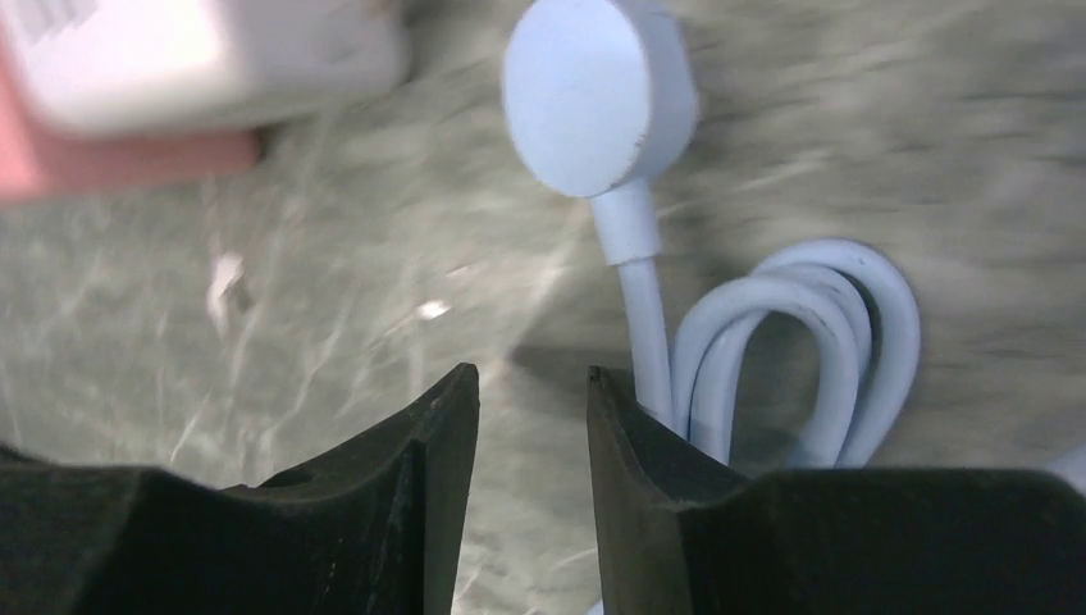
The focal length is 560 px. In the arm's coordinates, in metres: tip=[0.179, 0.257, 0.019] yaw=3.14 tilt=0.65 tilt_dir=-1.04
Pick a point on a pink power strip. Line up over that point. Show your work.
Pink power strip: at (50, 163)
Going straight down, the gripper lands at: (545, 360)
Gap right in the picture ≈ -0.090 m
Gap up in the picture ≈ 0.056 m
Picture right, in the arm's axes = (cos(yaw), sin(yaw)) = (cos(3.14), sin(3.14)) = (-1.000, 0.002)
Picture up, in the arm's axes = (-sin(yaw), cos(yaw)) = (-0.002, -1.000)
Move = gap right · picture right + gap up · picture up = -0.090 · (-1.000, 0.002) + 0.056 · (-0.002, -1.000) = (0.090, -0.056) m
New position = tip + move = (0.179, 0.257) + (0.090, -0.056) = (0.269, 0.201) m
Length of the move = √(0.090² + (-0.056)²) = 0.106 m
Lined up before the move (within 0.02 m)? 0.106 ≥ 0.02, so no
